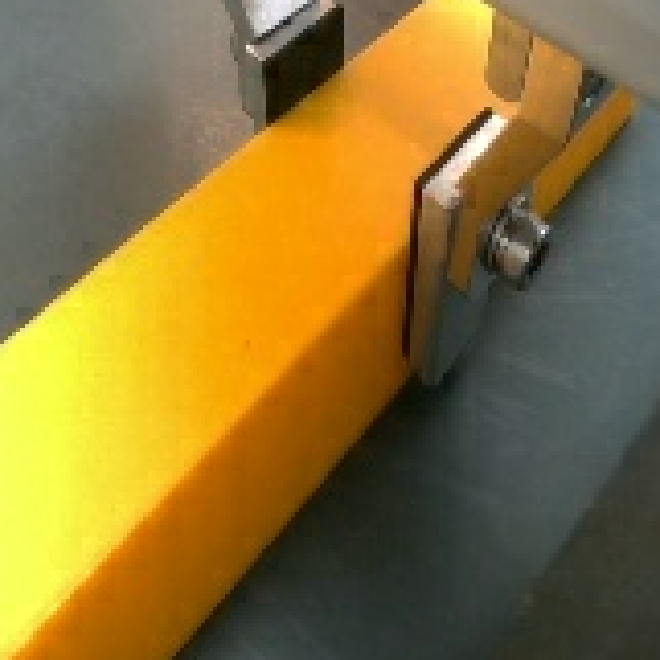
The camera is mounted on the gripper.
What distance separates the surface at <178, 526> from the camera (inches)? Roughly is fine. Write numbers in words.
Four inches

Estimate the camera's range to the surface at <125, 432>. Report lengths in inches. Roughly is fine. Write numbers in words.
Four inches

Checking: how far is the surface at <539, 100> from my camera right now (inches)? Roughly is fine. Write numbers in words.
Four inches

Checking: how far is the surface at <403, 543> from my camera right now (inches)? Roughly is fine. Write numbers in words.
Five inches

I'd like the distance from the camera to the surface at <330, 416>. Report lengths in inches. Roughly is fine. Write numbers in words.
Four inches

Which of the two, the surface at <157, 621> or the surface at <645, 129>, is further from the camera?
The surface at <645, 129>

